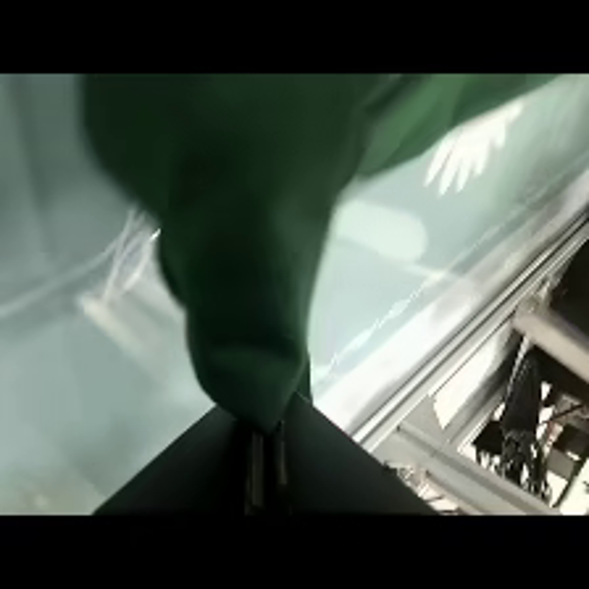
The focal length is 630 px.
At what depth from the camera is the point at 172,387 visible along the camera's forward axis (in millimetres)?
227

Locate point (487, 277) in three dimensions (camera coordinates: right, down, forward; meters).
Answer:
(0.147, -0.019, 0.436)

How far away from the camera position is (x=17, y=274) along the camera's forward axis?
0.534 feet

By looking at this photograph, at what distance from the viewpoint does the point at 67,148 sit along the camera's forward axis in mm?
158

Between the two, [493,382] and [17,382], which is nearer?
[17,382]

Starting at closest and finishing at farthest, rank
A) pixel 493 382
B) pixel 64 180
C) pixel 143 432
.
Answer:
pixel 64 180 → pixel 143 432 → pixel 493 382

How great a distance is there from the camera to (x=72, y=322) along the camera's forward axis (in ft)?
0.598

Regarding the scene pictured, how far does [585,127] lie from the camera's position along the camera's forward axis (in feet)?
1.515

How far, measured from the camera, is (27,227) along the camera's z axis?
6.28 inches

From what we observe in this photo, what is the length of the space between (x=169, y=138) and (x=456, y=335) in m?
0.310

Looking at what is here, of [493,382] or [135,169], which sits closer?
[135,169]

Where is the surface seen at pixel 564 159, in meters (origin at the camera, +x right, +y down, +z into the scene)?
(0.209, -0.105, 0.455)

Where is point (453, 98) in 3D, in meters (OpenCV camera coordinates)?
(0.083, -0.096, 0.293)

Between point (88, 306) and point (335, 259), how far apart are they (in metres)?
0.124

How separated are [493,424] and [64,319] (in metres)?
0.553

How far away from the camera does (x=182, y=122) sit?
0.175 meters

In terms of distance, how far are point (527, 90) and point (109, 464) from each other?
299 mm

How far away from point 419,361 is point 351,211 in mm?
166

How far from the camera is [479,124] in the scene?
1.078ft

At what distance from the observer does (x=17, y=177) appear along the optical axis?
0.497 feet

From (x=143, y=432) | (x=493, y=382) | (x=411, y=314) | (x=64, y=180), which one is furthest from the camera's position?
(x=493, y=382)

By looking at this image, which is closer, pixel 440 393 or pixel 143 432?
pixel 143 432

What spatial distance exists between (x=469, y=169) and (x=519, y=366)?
30.1 cm
